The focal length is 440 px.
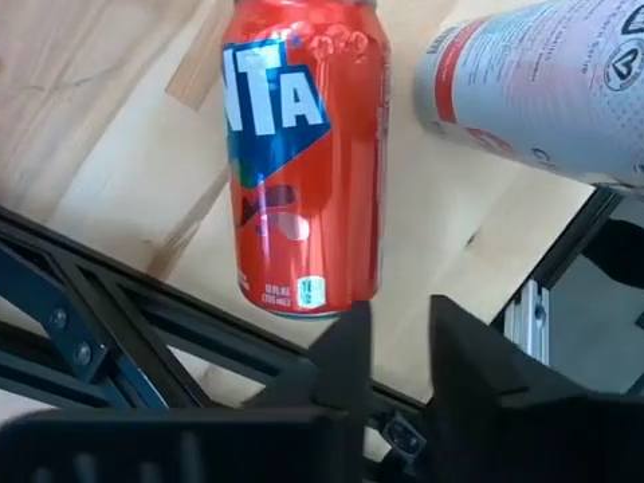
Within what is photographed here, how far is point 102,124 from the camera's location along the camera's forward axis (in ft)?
0.655

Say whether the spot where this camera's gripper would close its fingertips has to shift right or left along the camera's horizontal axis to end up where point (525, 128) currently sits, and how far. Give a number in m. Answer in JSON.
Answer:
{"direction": "right", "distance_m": 0.044}

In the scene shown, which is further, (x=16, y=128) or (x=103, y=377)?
(x=16, y=128)

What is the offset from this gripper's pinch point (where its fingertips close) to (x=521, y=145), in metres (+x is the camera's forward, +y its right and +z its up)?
(0.028, 0.046, 0.051)

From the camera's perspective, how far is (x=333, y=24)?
0.139 meters

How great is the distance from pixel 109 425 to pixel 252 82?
12.8 centimetres

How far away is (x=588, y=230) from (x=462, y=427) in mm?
242

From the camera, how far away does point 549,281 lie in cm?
27.2

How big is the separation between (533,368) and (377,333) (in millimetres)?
202

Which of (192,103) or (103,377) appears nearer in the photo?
(103,377)

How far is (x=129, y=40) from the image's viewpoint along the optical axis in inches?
7.48

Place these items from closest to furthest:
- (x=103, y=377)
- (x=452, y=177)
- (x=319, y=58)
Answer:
(x=319, y=58), (x=103, y=377), (x=452, y=177)

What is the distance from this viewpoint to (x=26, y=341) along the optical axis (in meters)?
0.209

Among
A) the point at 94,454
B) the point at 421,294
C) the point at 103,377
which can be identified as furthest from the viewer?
the point at 421,294

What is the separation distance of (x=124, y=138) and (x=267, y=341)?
0.127 metres

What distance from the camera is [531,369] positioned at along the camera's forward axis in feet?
0.213

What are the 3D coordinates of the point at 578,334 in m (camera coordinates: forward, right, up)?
(1.391, 0.864, -0.313)

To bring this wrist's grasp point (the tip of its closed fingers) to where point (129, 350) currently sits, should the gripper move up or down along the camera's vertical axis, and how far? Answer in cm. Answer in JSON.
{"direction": "down", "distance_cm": 2.2}

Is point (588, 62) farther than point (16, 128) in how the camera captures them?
No

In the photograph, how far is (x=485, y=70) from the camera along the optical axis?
146mm

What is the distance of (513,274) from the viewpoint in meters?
0.266

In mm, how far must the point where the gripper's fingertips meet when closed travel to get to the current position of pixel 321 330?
152

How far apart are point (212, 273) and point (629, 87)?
0.644 ft

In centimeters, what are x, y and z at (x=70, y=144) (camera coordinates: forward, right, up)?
(20.0, -11.1, 4.3)

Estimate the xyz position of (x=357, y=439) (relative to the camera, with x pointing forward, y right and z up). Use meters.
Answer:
(0.063, 0.005, -0.029)

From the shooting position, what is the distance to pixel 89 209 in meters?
0.212

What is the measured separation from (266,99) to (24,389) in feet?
0.593
